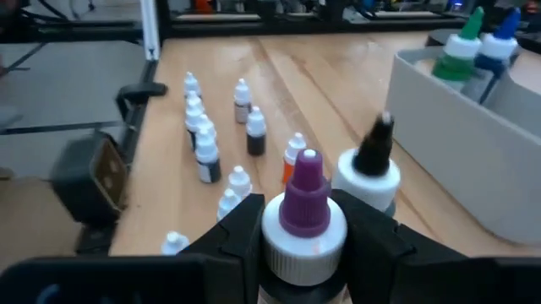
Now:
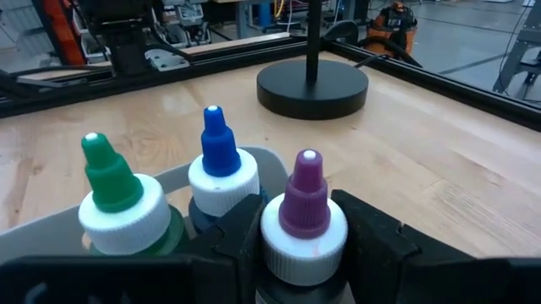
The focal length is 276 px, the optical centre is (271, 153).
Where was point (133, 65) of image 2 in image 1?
[336, 15]
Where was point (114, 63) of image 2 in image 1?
[321, 12]
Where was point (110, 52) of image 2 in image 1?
[324, 3]
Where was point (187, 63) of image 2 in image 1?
[368, 20]
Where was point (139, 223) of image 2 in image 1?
[476, 47]
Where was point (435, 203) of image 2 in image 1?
out of view
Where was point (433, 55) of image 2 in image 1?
out of view
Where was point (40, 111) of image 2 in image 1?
[276, 35]
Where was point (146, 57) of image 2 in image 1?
[344, 11]
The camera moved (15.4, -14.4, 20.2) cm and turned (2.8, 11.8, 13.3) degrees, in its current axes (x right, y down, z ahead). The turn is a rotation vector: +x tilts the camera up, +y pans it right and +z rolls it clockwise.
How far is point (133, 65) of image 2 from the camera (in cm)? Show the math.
Same point in image 1: (336, 15)
Lens distortion: small
Without the rotation = (336, 15) rotated by (-2.8, -11.8, -13.3) degrees = (247, 29)
Shift in x = 247 − 133 = 114 px
Pixels from centre = 247 − 271 = -24 px
Depth = (focal length × move right − pixels from centre × move ahead) ÷ shift = (276 × 15.4 − (-24) × 20.2) ÷ 114 = (4250.4 − (-484.8)) ÷ 114 = 4735.2 ÷ 114 = 41.5 cm
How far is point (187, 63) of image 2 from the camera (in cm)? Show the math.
Same point in image 1: (368, 20)
Lens distortion: small
Without the rotation = (368, 20) rotated by (-2.8, -11.8, -13.3) degrees = (278, 30)
Shift in x = 278 − 187 = 91 px
Pixels from centre = 278 − 271 = 7 px
Depth = (focal length × move right − pixels from centre × move ahead) ÷ shift = (276 × 15.4 − 7 × 20.2) ÷ 91 = (4250.4 − 141.4) ÷ 91 = 4109 ÷ 91 = 45.2 cm
